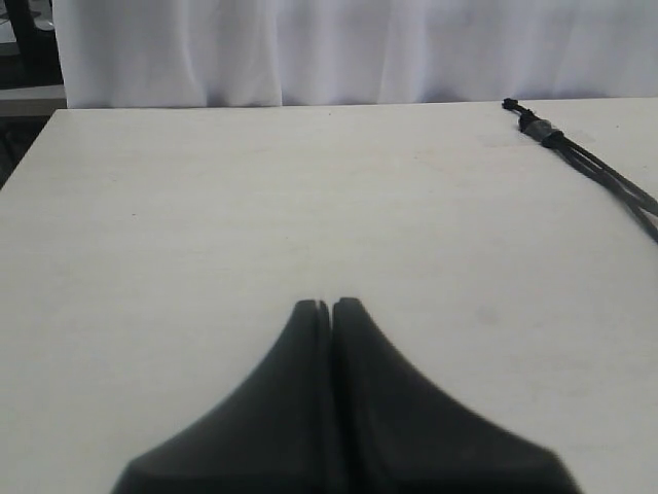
<question>Which is farther from the spot the photo was taken from, point (496,314) or point (471,214)?</question>
<answer>point (471,214)</answer>
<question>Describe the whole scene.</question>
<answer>A pale, off-white table fills most of the view, with a light curtain hanging behind its far edge. A dark bundle of cords or straps lies at the right side, and two dark gripper fingers point in from the bottom centre. Some dark items are partly visible beyond the table at the upper left.</answer>
<question>What's the camera's distance to the point seen at (540,130)? Measure in inches.</question>
<answer>23.4 inches</answer>
<question>Identify the one closer to the camera: point (585,63) or point (141,40).</question>
<answer>point (141,40)</answer>
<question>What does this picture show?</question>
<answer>A mostly bare, pale tabletop with a dark cord-like object at the right and dark gripper fingers reaching in from the bottom.</answer>
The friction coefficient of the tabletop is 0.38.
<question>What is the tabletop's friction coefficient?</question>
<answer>0.38</answer>
